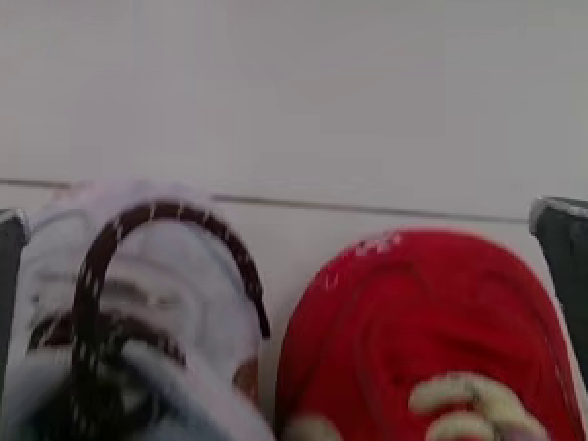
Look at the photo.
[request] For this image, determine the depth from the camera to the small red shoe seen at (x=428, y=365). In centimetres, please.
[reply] The small red shoe seen at (x=428, y=365) sits about 16.2 centimetres away.
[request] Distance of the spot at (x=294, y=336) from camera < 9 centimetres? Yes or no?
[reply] No.
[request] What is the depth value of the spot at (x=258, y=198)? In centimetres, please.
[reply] Roughly 26.7 centimetres.
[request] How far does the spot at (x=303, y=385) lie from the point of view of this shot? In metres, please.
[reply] Its depth is about 0.161 metres.
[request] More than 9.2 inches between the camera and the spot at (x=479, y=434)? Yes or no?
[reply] No.
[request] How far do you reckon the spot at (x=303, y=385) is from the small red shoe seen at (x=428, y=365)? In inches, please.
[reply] Around 1.0 inches.
